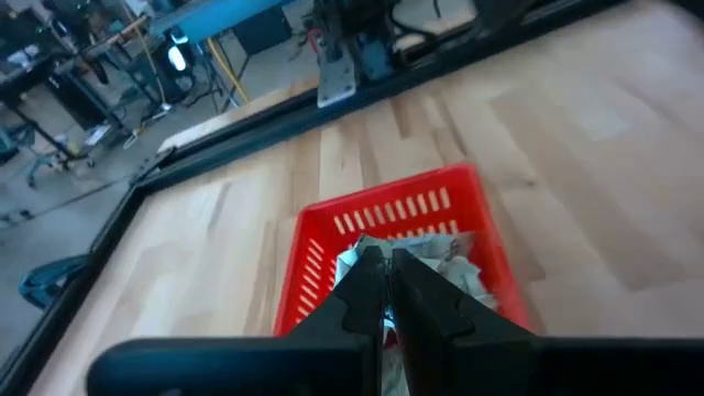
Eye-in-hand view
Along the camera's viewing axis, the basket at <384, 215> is 228 millimetres out.
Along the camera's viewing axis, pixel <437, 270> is 192 millimetres out.
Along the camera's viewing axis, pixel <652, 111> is 250 millimetres out.
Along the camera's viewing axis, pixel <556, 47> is 352 millimetres out.
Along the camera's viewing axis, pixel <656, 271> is 178 millimetres out.
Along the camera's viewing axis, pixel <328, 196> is 330 millimetres out.
